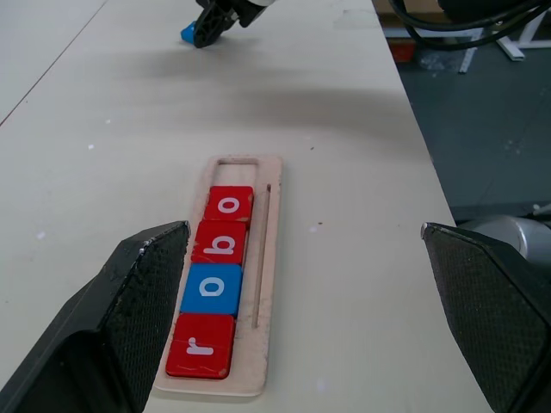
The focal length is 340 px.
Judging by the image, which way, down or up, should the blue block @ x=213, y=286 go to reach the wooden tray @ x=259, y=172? Up
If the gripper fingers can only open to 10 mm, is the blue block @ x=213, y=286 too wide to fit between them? Yes
